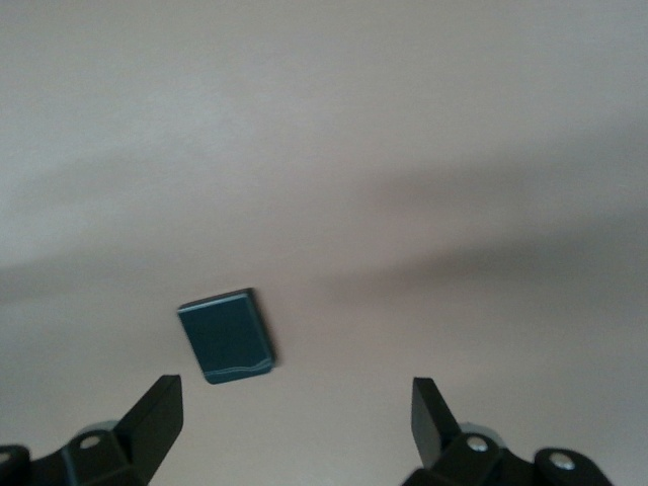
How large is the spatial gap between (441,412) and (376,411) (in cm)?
28.9

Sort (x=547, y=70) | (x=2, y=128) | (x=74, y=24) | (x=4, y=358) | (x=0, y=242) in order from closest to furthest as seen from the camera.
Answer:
(x=547, y=70) < (x=74, y=24) < (x=2, y=128) < (x=0, y=242) < (x=4, y=358)

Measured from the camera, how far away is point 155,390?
0.135m

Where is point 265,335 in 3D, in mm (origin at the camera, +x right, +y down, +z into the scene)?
(-57, 86, 368)

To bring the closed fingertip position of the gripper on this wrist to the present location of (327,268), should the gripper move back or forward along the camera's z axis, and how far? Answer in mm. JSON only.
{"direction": "forward", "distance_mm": 190}

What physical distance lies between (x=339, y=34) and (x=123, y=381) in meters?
0.394

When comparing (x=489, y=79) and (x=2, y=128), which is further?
(x=2, y=128)

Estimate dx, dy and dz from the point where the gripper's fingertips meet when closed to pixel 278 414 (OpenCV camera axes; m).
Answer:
(-0.038, 0.114, 0.236)

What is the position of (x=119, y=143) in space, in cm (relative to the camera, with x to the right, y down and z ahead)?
(-18.2, -8.9, 34.3)

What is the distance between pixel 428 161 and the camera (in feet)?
1.051

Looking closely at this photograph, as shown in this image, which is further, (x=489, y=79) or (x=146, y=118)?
(x=146, y=118)

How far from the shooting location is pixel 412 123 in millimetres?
314

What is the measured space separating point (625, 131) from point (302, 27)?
0.861 ft

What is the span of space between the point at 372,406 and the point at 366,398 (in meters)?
0.011

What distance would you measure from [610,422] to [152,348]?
0.447 m

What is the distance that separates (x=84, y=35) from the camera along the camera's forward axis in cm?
32.2

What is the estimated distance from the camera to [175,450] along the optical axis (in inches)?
16.74

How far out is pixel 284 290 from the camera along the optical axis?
0.363m

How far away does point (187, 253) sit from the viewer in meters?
0.364

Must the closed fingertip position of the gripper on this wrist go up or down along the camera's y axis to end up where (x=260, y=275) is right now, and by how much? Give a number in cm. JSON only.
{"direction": "up", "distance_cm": 3.1}

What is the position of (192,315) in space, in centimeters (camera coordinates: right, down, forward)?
(-12.4, 6.6, 36.2)

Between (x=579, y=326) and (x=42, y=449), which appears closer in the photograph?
(x=579, y=326)

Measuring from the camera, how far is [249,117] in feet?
1.070

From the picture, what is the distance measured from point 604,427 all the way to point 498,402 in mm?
101

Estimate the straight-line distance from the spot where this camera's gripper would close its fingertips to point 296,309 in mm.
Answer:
204

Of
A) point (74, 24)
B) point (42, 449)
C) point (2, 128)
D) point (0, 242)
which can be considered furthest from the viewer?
point (42, 449)

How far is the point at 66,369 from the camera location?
0.412 meters
